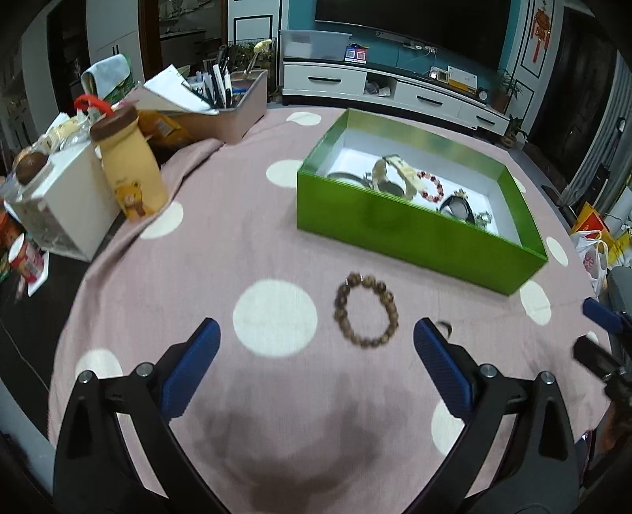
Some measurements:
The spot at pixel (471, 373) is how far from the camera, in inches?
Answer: I'd estimate 2.6 inches.
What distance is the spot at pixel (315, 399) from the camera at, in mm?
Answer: Looks like 158 millimeters.
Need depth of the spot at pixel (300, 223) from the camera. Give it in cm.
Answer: About 25.2 centimeters from the camera.
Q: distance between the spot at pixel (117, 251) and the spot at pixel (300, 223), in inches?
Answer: Somewhere around 8.5 inches.
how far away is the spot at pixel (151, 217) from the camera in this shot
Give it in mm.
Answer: Depth: 249 millimeters.
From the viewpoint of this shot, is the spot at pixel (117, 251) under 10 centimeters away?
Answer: no
